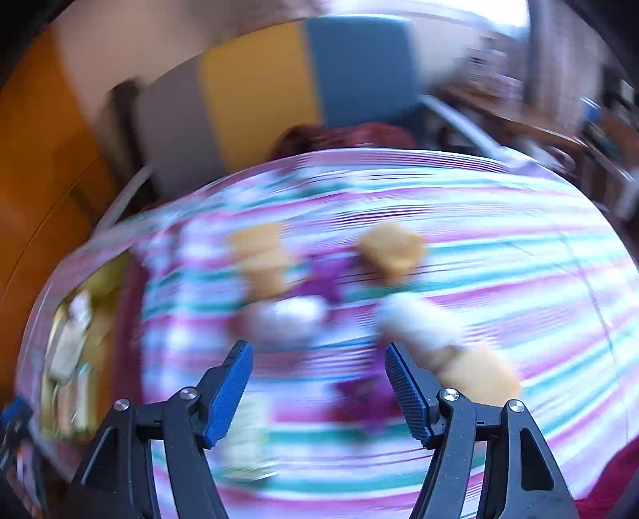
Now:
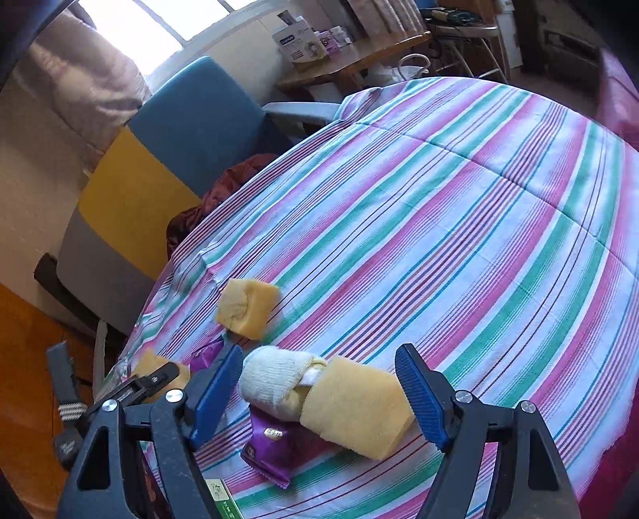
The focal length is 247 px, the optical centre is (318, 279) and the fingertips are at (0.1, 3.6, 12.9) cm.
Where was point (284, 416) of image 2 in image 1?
[427, 365]
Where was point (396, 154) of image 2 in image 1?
[538, 226]
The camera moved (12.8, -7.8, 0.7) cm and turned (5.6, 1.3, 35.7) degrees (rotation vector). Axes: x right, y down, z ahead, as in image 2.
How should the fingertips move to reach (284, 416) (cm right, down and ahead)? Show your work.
Match in image 1: (427, 365)
Lens distortion: too large to triangulate
Depth by eye: about 15.8 cm
Right of the camera: about -2.5 cm
Down from the camera: about 10.0 cm
From the fingertips = (right, down, depth) - fingertips = (-2.5, 10.0, 15.8) - (0.1, 3.6, 12.9) = (-2.6, 6.4, 2.9) cm
Is that point where the fingertips would close? no
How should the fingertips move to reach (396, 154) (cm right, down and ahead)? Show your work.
Match in image 1: (538, 226)
Lens distortion: too large to triangulate
Depth by eye: about 27.2 cm
Right of the camera: about 9.9 cm
Down from the camera: about -15.8 cm
From the fingertips = (right, down, depth) - fingertips = (9.9, -15.8, 27.2) - (0.1, 3.6, 12.9) = (9.8, -19.4, 14.3) cm
Is that point where the fingertips would close? no
